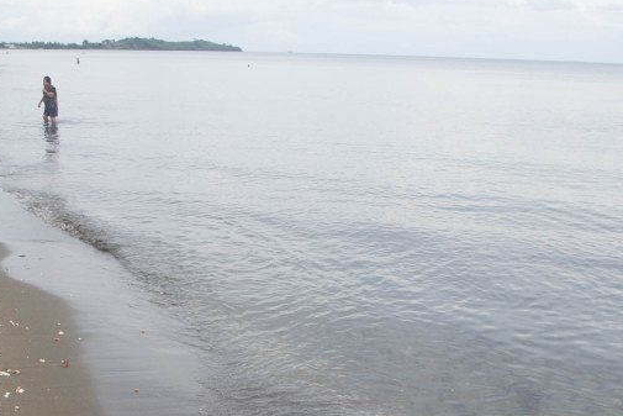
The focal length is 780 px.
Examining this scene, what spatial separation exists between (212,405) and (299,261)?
23.0 feet

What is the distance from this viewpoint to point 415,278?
13912 millimetres

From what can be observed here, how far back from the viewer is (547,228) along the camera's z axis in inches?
753

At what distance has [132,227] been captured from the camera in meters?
17.0

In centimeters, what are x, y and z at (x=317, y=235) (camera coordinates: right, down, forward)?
(13, 62, 1730)

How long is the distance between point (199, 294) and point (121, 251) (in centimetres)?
305

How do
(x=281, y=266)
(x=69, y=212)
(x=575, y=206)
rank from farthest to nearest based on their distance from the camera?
(x=575, y=206) → (x=69, y=212) → (x=281, y=266)

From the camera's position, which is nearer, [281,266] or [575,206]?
[281,266]

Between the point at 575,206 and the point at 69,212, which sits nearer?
the point at 69,212

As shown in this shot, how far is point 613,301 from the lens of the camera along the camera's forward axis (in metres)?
13.1

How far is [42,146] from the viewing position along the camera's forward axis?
3041 cm

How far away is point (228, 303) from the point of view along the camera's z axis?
11881mm

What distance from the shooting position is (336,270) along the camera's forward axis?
558 inches

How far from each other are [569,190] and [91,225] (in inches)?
621

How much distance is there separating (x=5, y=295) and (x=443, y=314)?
6347mm

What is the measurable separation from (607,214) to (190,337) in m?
15.1

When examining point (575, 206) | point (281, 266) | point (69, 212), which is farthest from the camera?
point (575, 206)

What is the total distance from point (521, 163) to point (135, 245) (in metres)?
20.5

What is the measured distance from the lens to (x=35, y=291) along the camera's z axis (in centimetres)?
1092

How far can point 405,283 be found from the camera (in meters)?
13.6

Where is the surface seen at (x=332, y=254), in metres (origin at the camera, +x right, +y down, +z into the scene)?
(0.40, 0.94, 15.44)

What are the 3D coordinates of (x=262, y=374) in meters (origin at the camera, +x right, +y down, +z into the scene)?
(-0.58, 1.95, 8.97)
